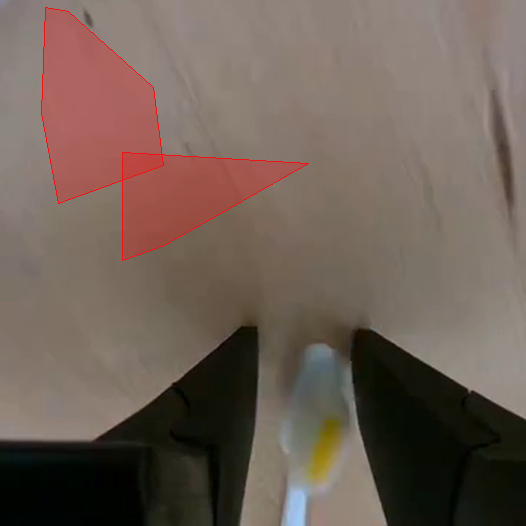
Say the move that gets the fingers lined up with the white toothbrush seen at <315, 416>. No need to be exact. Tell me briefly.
Just 4 mm right and 19 mm down.

